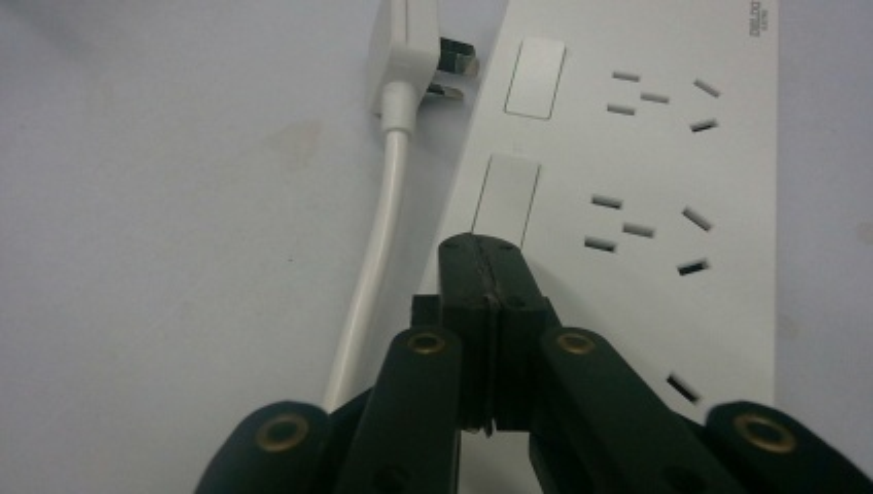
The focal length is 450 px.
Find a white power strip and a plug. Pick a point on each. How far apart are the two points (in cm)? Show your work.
White power strip: pixel (616, 169), depth ≈ 12.4 cm
Plug: pixel (410, 52), depth ≈ 13.5 cm
Offset in the image plane ≈ 6.9 cm
Depth offset = 13.5 - 12.4 = 1.1 cm
Distance = √(offset in the image plane² + depth offset²) = √(6.9² + 1.1²) = 7.0 cm
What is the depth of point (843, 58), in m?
0.159
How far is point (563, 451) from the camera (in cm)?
6.6
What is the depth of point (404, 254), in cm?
14.6
